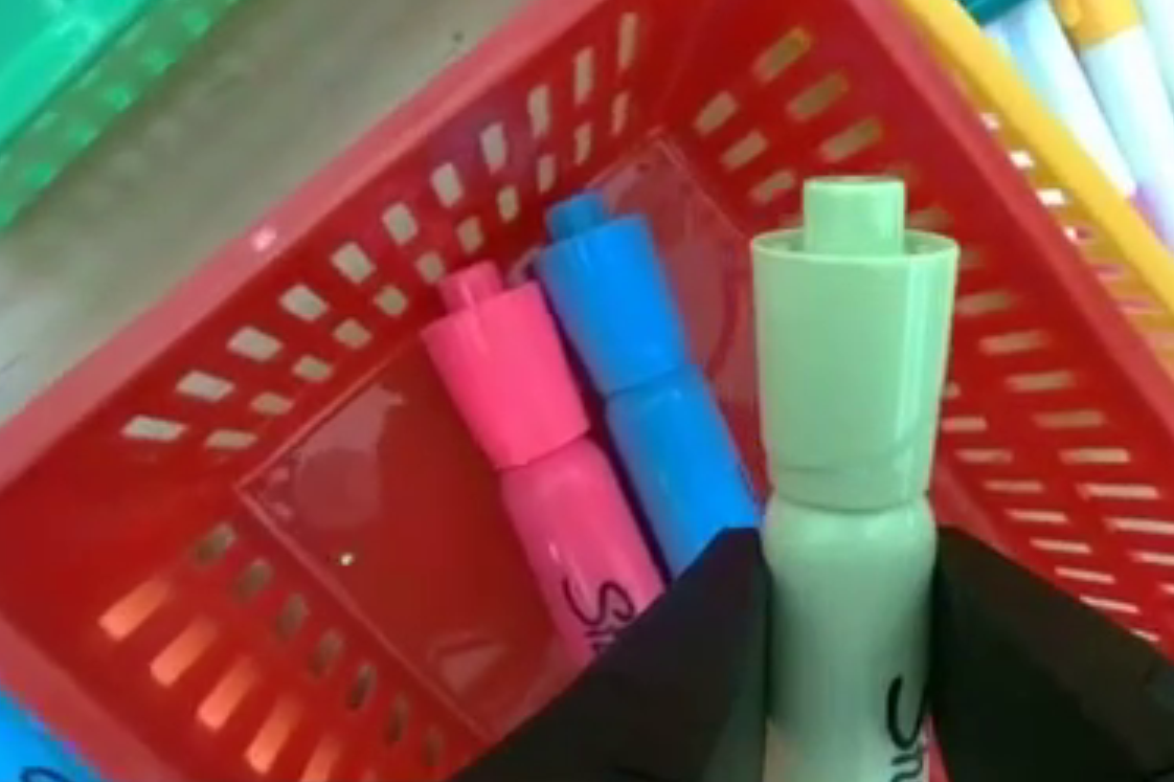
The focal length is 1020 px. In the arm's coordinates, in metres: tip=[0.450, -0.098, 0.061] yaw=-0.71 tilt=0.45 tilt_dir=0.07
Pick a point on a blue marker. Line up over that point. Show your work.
Blue marker: pixel (638, 394)
Where the gripper would land: (709, 504)
Error right in the image: about -0.010 m
Error up in the image: about 0.016 m
Image right, in the arm's axes = (cos(yaw), sin(yaw)) = (cos(-0.71), sin(-0.71)) = (0.758, -0.652)
Image up, in the arm's axes = (-sin(yaw), cos(yaw)) = (0.652, 0.758)
Move = error right * image right + error up * image up = -0.010 * (0.758, -0.652) + 0.016 * (0.652, 0.758) = (0.003, 0.019) m
New position = tip + move = (0.450, -0.098) + (0.003, 0.019) = (0.453, -0.079) m
Distance to move = sqrt(0.003^2 + 0.019^2) = 0.019 m
Lined up already (within 0.02 m)? 0.019 < 0.02, so yes
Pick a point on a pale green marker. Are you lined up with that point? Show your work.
Pale green marker: pixel (845, 535)
Where the gripper would land: (709, 504)
Error right in the image: about -0.009 m, ignoring height (the point only appears right of the landing spot because of the viewpoint)
Error up in the image: about 0.007 m, ignoring height (the point only appears below the landing spot because of the viewpoint)
Image right, in the arm's axes = (cos(yaw), sin(yaw)) = (cos(-0.71), sin(-0.71)) = (0.758, -0.652)
Image up, in the arm's axes = (-sin(yaw), cos(yaw)) = (0.652, 0.758)
Move = error right * image right + error up * image up = -0.009 * (0.758, -0.652) + 0.007 * (0.652, 0.758) = (-0.002, 0.011) m
New position = tip + move = (0.450, -0.098) + (-0.002, 0.011) = (0.448, -0.087) m
Distance to move = sqrt((-0.002)^2 + 0.011^2) = 0.011 m
Lined up (within 0.02 m)? 0.011 < 0.02, so yes
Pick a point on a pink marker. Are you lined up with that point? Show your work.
Pink marker: pixel (516, 425)
Where the gripper would land: (709, 504)
Error right in the image: about -0.027 m
Error up in the image: about 0.012 m
Image right, in the arm's axes = (cos(yaw), sin(yaw)) = (cos(-0.71), sin(-0.71)) = (0.758, -0.652)
Image up, in the arm's axes = (-sin(yaw), cos(yaw)) = (0.652, 0.758)
Move = error right * image right + error up * image up = -0.027 * (0.758, -0.652) + 0.012 * (0.652, 0.758) = (-0.013, 0.027) m
New position = tip + move = (0.450, -0.098) + (-0.013, 0.027) = (0.437, -0.071) m
Distance to move = sqrt((-0.013)^2 + 0.027^2) = 0.030 m
Lined up (within 0.02 m)? 0.030 >= 0.02, so no
